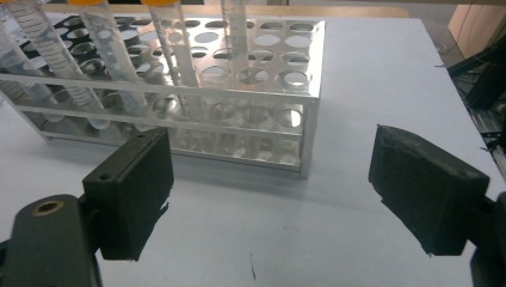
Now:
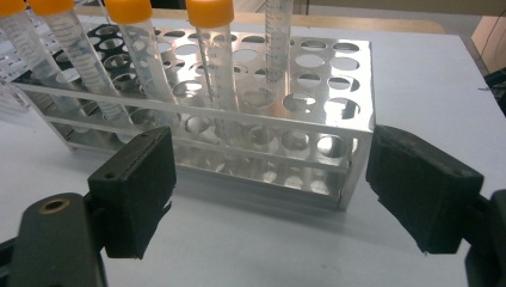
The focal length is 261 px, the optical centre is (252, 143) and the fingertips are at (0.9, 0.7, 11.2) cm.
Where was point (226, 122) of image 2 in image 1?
[189, 99]
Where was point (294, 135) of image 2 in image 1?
[254, 109]
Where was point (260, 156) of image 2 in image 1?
[225, 130]
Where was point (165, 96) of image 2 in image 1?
[129, 77]
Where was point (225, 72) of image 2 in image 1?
[183, 50]
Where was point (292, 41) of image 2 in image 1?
[252, 23]
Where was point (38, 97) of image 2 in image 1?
[9, 88]
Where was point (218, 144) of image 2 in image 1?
[185, 121]
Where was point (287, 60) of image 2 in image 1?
[245, 40]
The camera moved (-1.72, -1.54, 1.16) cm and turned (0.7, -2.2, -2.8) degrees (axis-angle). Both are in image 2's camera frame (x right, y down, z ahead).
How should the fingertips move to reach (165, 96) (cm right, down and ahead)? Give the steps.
In image 1: (129, 77)
Lens distortion: small
Corrected for the turn = (129, 77) rotated by (-0.7, 2.2, 2.8) degrees = (145, 76)
Disparity in x = 145 - 165 = -20 px
Pixels from centre = 145 - 252 = -107 px
Depth = (focal length * move right - pixels from centre * move ahead) / disparity = (261 * (-1.72) - (-107) * 1.16) / (-20) = (-448.92 - (-124.12)) / (-20) = -324.8 / (-20) = 16.2 cm
Right of the camera = (x - centre x) * depth / focal length = (165 - 252) * 16.2 / 261 = -5.4 cm
Down from the camera = (y - centre y) * depth / focal length = (96 - 143) * 16.2 / 261 = -2.9 cm
From the fingertips = (right, down, depth) - fingertips = (-5.4, -2.9, 16.2) - (0.9, 0.7, 11.2) = (-6.3, -3.6, 5.0) cm
Between the fingers? no
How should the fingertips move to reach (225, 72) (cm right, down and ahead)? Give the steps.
In image 1: (183, 50)
Lens distortion: small
Corrected for the turn = (183, 50) rotated by (-0.7, 2.2, 2.8) degrees = (198, 51)
Disparity in x = 198 - 225 = -27 px
Pixels from centre = 198 - 252 = -54 px
Depth = (focal length * move right - pixels from centre * move ahead) / disparity = (261 * (-1.72) - (-54) * 1.16) / (-27) = (-448.92 - (-62.64)) / (-27) = -386.28 / (-27) = 14.3 cm
Right of the camera = (x - centre x) * depth / focal length = (225 - 252) * 14.3 / 261 = -1.5 cm
Down from the camera = (y - centre y) * depth / focal length = (72 - 143) * 14.3 / 261 = -3.9 cm
From the fingertips = (right, down, depth) - fingertips = (-1.5, -3.9, 14.3) - (0.9, 0.7, 11.2) = (-2.4, -4.6, 3.1) cm
Between the fingers? no
